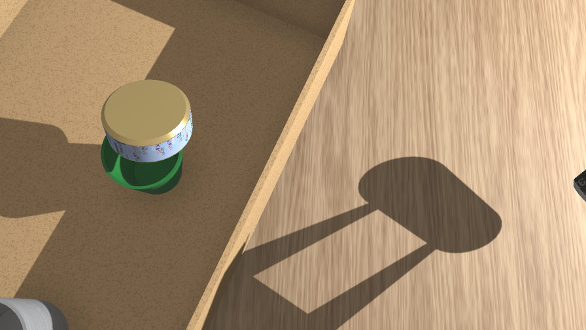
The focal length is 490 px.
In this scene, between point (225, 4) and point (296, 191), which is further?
point (225, 4)

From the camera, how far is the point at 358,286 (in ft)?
1.817

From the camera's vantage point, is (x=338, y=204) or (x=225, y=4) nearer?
(x=338, y=204)

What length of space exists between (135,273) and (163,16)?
1.078 feet

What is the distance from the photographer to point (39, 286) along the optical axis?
53.2 centimetres

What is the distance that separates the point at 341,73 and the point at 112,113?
0.296 m

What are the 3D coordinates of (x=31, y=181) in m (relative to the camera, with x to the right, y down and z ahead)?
(-0.303, 0.019, 0.564)

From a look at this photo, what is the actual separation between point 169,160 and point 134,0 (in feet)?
0.745

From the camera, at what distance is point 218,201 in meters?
0.569

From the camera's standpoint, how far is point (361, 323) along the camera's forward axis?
21.35 inches

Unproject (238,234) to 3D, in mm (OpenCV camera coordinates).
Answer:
(-50, 63, 443)

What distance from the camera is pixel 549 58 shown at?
2.143 ft

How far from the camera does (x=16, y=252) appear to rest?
1.774 ft

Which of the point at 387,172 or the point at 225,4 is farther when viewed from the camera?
the point at 225,4

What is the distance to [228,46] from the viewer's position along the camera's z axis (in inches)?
24.73

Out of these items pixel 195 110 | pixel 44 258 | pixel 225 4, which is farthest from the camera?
pixel 225 4

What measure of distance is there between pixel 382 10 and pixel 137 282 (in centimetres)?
46.4

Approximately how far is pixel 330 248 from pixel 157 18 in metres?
0.368

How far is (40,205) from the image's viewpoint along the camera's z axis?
55.7 cm

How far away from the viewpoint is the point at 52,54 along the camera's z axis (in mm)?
611

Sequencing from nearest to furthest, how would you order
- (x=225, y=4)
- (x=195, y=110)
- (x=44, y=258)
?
(x=44, y=258), (x=195, y=110), (x=225, y=4)

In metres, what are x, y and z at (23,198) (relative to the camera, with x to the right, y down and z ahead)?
(-0.308, 0.039, 0.558)

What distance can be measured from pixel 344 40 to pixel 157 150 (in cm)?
30.5
